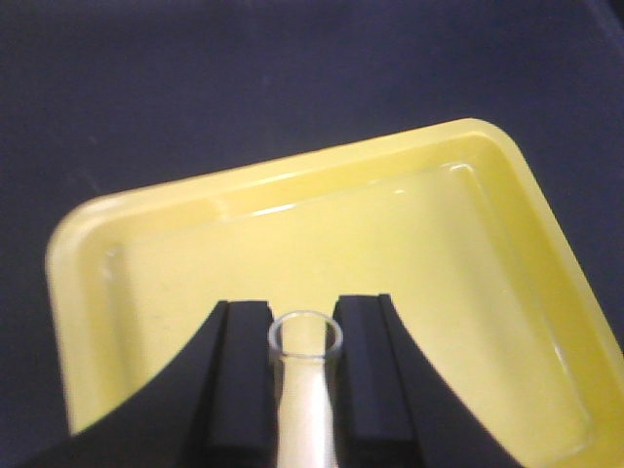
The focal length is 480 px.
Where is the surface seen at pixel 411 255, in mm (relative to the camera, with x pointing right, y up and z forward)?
(81, -32, 358)

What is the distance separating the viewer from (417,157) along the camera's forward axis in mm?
369

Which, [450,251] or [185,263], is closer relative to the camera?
[185,263]

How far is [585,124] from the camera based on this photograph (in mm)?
444

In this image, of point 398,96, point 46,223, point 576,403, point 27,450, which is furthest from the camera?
point 398,96

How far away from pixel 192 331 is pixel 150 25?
0.245 metres

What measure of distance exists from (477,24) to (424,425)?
18.49 inches

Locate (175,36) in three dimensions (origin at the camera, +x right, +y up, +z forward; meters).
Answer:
(-0.103, 0.142, 0.387)

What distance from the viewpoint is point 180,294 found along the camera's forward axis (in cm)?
31.1

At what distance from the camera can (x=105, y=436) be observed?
6.6 cm

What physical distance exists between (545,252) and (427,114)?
0.144 metres

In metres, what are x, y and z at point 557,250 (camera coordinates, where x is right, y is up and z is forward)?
(0.182, -0.027, 0.348)

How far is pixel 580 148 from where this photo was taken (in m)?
0.432

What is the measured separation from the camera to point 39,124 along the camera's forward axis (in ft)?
1.104

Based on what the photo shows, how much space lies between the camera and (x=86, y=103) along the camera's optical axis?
349 mm

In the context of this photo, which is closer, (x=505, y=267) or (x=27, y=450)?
(x=27, y=450)

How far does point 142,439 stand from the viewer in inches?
2.56

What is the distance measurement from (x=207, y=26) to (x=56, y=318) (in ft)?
0.825

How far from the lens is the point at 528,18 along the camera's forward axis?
1.580 feet

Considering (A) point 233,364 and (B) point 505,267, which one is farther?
(B) point 505,267

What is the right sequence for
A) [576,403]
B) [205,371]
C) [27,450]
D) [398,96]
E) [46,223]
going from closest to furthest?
[205,371]
[27,450]
[46,223]
[576,403]
[398,96]

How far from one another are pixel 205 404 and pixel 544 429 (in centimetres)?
33.0
